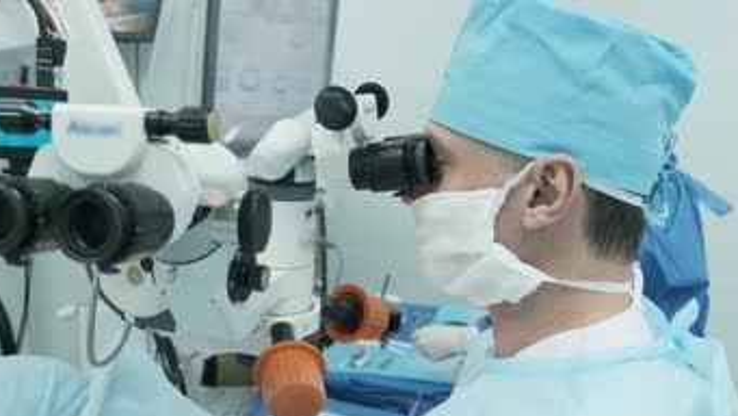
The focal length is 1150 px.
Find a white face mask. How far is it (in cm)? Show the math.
Pixel: (479, 250)
Opposite edges: (412, 206), (628, 293)
Apparent span = √((628 - 412)² + (293 - 206)²) = 233 px
Physical span ≈ 19.5 cm
Distance from the camera = focal length × physical span / apparent span = 1150 × 19.5 / 233 = 96.2 cm
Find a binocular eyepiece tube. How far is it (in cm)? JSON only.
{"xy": [66, 219], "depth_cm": 72.8}
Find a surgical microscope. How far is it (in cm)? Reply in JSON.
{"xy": [198, 224], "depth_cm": 84.5}
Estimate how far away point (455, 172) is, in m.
0.971
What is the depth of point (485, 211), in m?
0.949
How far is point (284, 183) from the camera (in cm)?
91.6
